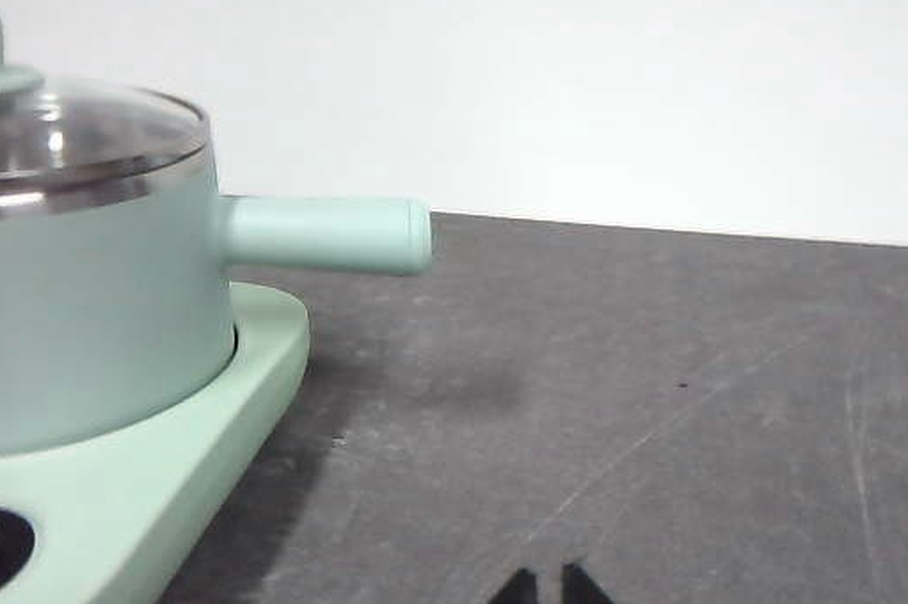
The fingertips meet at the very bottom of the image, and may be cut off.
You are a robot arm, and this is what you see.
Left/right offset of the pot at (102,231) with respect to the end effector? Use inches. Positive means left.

5.7

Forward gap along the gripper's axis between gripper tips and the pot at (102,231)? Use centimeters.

15.9

